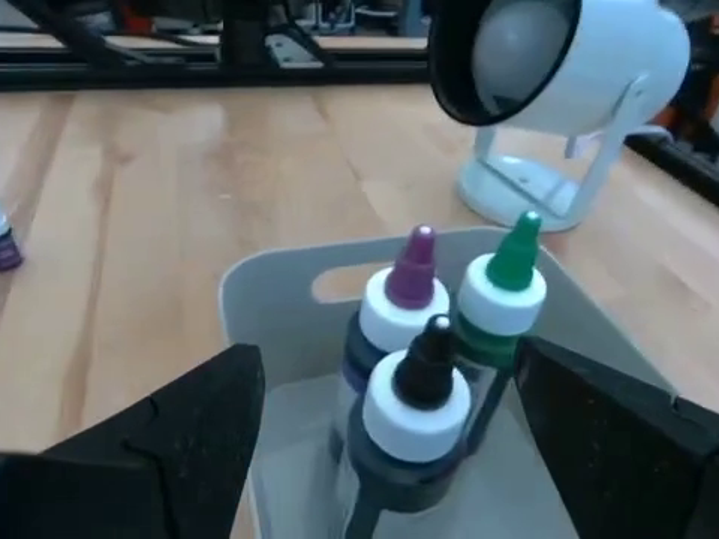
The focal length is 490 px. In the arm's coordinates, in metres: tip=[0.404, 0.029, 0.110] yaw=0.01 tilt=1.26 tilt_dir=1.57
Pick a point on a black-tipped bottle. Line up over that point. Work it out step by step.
Black-tipped bottle: at (405, 451)
Spot straight below the gripper: (382, 413)
Offset right in the picture ≈ 0.006 m
Offset up in the picture ≈ -0.005 m
Picture right, in the arm's axes = (cos(yaw), sin(yaw)) = (cos(0.01), sin(0.01)) = (1.000, 0.010)
Picture up, in the arm's axes = (-sin(yaw), cos(yaw)) = (-0.010, 1.000)
Move = offset right * picture right + offset up * picture up = 0.006 * (1.000, 0.010) + (-0.005) * (-0.010, 1.000) = (0.006, -0.005) m
New position = tip + move = (0.404, 0.029) + (0.006, -0.005) = (0.410, 0.024) m
Length of the move = sqrt(0.006^2 + (-0.005)^2) = 0.008 m
Lined up already (within 0.02 m)? 0.008 < 0.02, so yes
